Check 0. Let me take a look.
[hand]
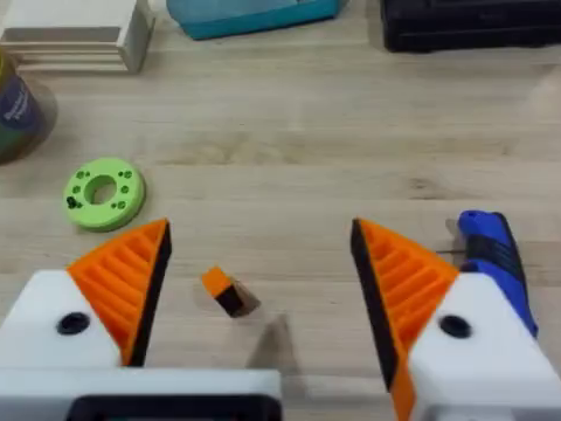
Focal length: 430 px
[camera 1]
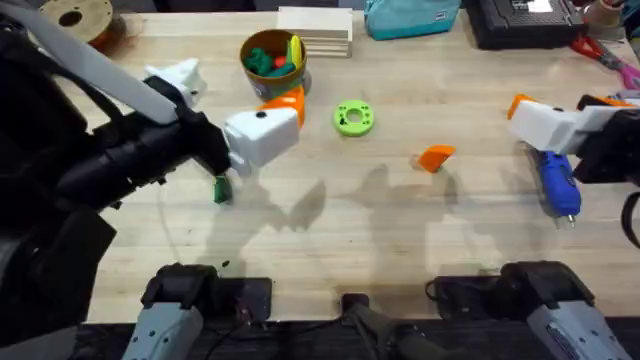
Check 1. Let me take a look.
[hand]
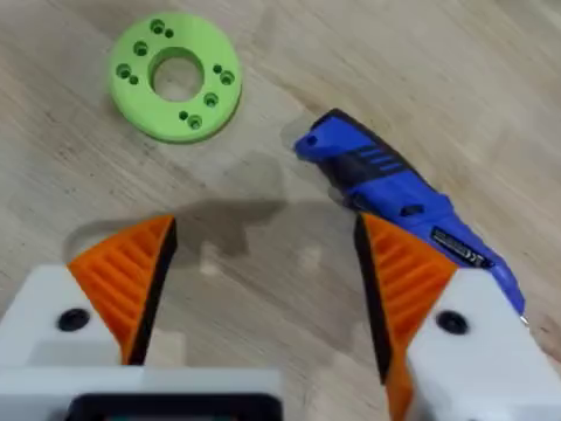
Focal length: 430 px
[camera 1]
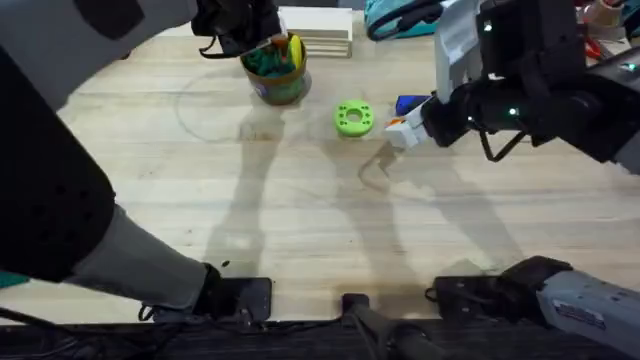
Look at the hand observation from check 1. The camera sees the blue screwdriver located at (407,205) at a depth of 29.7 centimeters.
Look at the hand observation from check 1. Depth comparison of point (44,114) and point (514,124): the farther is point (514,124).
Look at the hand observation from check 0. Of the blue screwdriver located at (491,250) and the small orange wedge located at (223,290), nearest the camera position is the small orange wedge.
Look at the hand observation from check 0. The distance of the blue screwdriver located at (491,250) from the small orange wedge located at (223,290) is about 24.5 centimeters.
